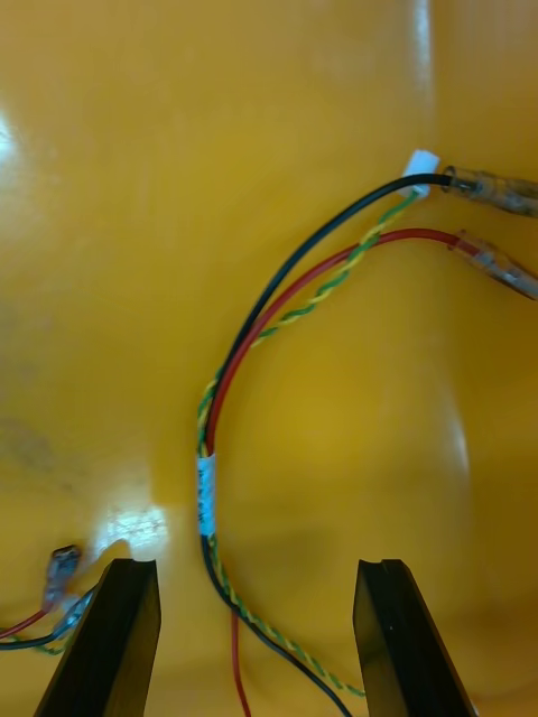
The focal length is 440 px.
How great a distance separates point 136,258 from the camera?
9.7 cm

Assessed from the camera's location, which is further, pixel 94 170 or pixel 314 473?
pixel 314 473

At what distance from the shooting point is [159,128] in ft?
0.289

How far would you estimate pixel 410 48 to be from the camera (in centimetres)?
8.5

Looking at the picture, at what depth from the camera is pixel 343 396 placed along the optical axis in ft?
0.361

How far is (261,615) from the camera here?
134mm

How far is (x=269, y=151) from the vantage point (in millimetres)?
90

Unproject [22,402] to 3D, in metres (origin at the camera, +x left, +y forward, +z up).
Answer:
(0.058, 0.108, -0.011)

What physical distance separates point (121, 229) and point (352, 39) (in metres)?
0.059

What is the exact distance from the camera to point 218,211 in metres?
0.094

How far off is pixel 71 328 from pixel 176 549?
68 millimetres

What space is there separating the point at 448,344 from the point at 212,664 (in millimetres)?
124

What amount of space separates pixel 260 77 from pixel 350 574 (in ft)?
0.425

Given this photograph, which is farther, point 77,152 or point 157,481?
point 157,481

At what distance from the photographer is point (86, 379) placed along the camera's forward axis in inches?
4.18

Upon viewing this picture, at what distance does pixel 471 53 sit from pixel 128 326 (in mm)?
90

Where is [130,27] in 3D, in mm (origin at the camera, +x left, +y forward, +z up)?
(24, 82, 62)

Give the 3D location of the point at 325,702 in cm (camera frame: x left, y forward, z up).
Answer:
(-2.3, 14.8, -11.7)

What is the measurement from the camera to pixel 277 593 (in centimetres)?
13.1
